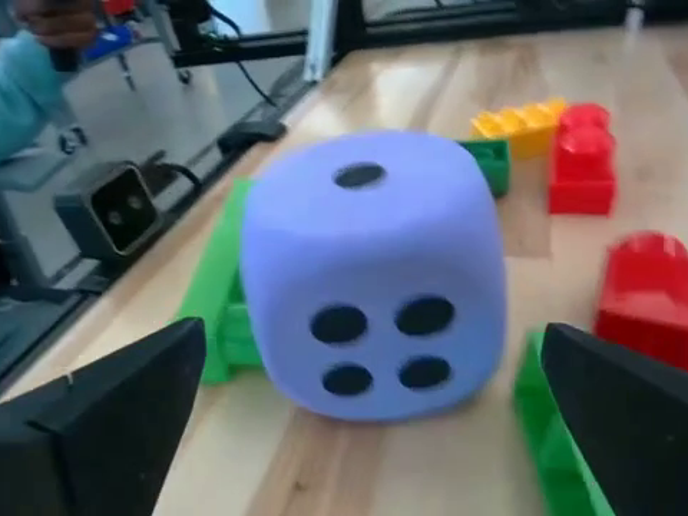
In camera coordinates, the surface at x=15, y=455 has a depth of 5.1cm.
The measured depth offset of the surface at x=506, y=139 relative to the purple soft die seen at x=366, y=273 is 14.9cm.
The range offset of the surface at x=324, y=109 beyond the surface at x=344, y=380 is 28.6cm.
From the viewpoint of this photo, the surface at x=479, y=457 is 15.2cm away.
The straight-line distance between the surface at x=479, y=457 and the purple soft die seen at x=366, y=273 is 7.6cm.
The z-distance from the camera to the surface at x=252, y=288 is 13.9cm.
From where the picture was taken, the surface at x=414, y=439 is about 16.1cm away.
